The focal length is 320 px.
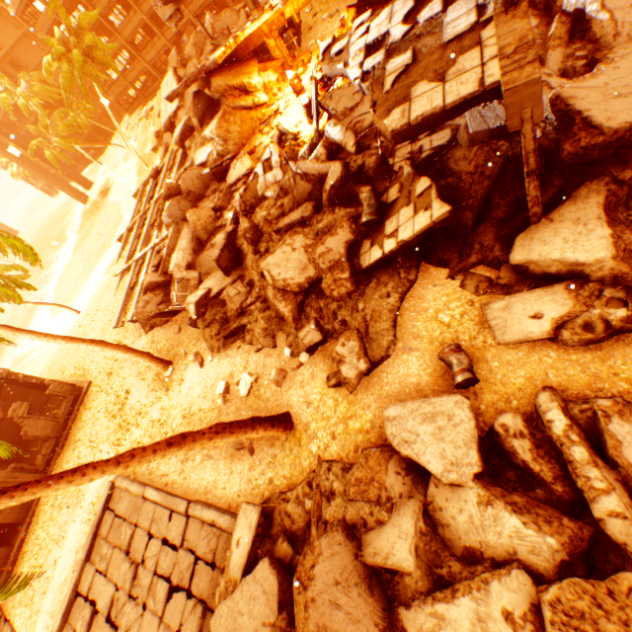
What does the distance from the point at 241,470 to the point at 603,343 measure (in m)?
9.40

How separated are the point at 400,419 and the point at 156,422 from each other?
10258 mm

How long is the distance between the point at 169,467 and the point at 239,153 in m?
15.8

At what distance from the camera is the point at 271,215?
1134 cm

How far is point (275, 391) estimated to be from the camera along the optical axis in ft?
31.4

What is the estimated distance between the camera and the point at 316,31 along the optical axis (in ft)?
60.5

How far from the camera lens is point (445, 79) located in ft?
17.0

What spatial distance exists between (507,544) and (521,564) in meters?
0.27

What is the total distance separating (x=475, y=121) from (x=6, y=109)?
6406 centimetres

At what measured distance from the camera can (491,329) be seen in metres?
6.86

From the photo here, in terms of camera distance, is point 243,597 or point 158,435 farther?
point 158,435

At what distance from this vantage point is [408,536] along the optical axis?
5688mm

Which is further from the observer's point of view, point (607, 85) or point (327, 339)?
point (327, 339)

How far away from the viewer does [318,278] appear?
9523 mm

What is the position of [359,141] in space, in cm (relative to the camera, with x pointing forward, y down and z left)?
(1105, -610, -154)

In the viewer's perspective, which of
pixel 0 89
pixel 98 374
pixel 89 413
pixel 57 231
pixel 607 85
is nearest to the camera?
pixel 607 85

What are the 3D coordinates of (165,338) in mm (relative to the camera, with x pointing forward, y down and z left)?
(15398, 1083, 7338)

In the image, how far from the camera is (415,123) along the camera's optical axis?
5.30 m

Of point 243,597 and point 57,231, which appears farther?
point 57,231

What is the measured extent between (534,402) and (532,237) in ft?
11.1

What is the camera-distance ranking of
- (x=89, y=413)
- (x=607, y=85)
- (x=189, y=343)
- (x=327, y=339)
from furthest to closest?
(x=89, y=413) → (x=189, y=343) → (x=327, y=339) → (x=607, y=85)

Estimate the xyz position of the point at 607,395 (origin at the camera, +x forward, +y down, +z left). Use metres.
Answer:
(5.66, 1.42, -5.23)

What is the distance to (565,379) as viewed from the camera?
19.6 feet
